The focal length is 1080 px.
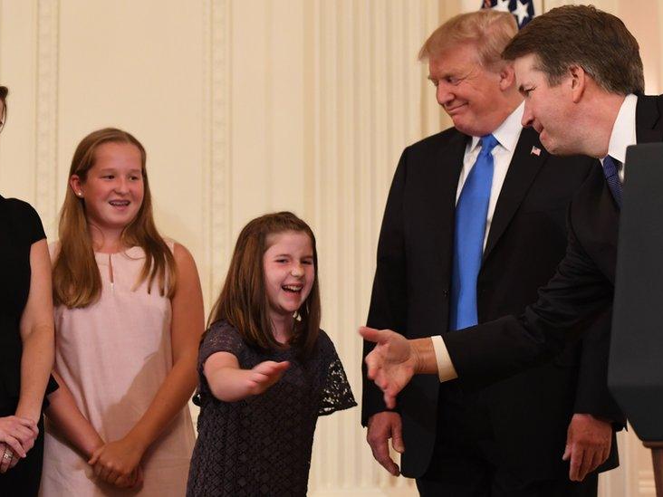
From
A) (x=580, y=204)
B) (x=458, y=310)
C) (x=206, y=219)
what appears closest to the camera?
(x=580, y=204)

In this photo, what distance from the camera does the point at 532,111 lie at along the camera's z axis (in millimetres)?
2496

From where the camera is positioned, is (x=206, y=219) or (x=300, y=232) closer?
(x=300, y=232)

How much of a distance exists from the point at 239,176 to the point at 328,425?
44.1 inches

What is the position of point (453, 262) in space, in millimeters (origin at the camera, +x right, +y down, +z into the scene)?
(323, 36, 2877)

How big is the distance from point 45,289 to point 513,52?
1427 mm

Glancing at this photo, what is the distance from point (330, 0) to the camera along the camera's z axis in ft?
15.5

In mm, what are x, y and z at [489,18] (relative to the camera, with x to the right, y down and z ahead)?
(446, -649, 3061)

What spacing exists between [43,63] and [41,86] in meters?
0.10

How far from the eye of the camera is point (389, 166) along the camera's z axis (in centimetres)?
461

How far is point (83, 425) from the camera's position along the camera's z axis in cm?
302

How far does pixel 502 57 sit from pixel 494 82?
362mm

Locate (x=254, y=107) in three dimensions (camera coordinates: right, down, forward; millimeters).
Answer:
(-333, -614, 4683)

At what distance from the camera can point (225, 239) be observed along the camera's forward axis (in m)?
4.58

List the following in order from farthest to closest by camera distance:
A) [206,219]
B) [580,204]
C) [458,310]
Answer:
1. [206,219]
2. [458,310]
3. [580,204]

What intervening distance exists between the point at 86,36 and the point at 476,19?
217 centimetres

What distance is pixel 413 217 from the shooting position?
299cm

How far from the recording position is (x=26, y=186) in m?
4.51

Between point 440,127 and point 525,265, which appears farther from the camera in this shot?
point 440,127

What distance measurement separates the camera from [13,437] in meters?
2.74

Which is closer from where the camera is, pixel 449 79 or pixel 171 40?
pixel 449 79

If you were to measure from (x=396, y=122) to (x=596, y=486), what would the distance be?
86.6 inches

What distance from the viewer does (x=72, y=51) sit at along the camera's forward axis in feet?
15.1
